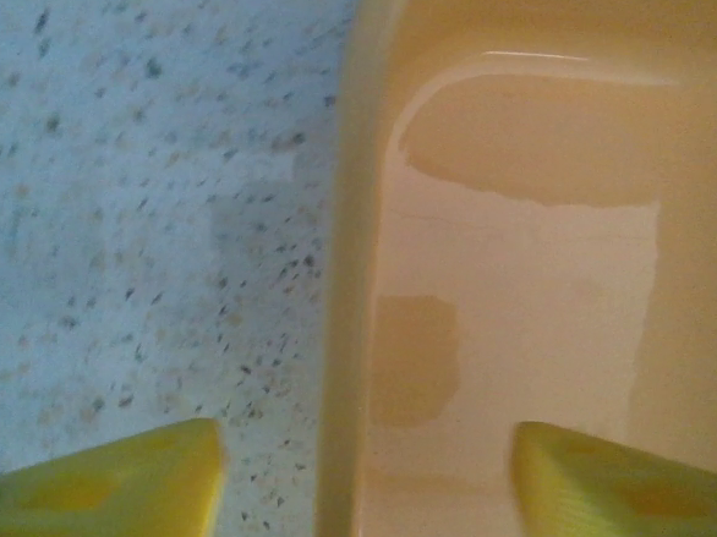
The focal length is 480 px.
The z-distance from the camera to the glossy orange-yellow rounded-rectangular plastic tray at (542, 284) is 14 cm.
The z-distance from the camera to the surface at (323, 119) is 12 cm.
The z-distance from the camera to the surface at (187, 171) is 12 cm.
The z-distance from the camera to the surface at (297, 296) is 13 cm.
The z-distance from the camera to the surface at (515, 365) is 14 cm.
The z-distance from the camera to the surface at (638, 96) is 13 cm.
